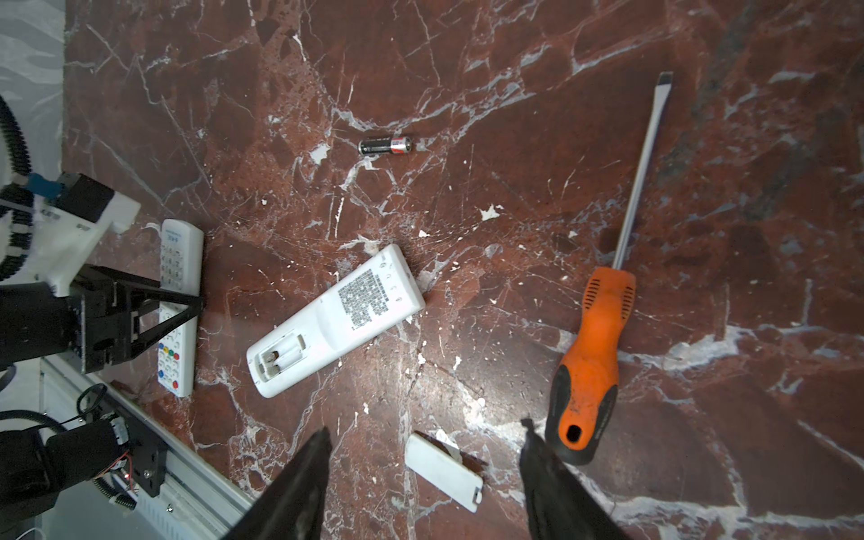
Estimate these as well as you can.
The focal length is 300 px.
Q: Tell me if the white remote is on the right or left side of the gripper as shown in the photo. Format: JSON
A: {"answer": "left"}
Q: is the veined red marble left of your jaws? Format: JSON
A: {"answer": false}
Q: In the image, which vertical direction moves the gripper away from the slim black battery? Format: JSON
A: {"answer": "down"}
Q: The location of the veined red marble at [514, 93]: how do I move the slim black battery at [385, 145] there, using the camera's left/right, up/down and forward/back? Give it in inches. Count right and up and forward as positive. Format: JSON
A: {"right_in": 3.4, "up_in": 0.7, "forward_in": -1.2}
Q: With respect to the picture, does the veined red marble head down or up to reach the white remote? Format: JSON
A: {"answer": "down"}
